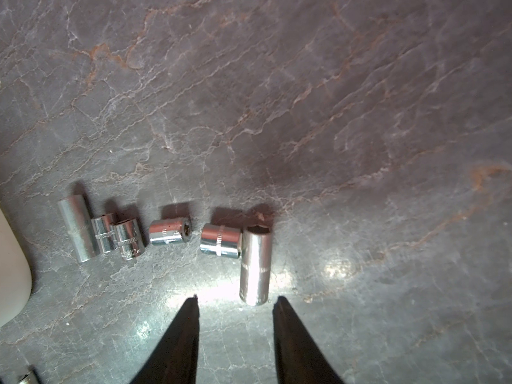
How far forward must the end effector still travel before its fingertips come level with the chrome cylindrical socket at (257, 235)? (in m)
Roughly 0.047 m.
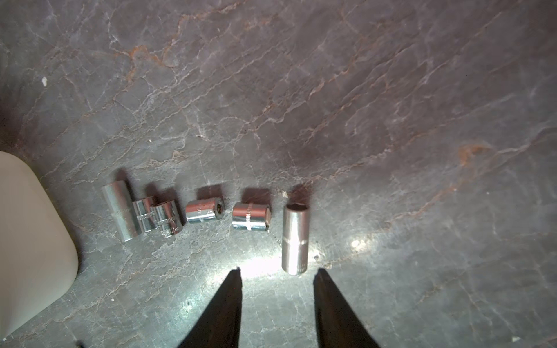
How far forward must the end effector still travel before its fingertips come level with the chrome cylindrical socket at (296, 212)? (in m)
Roughly 0.049 m.
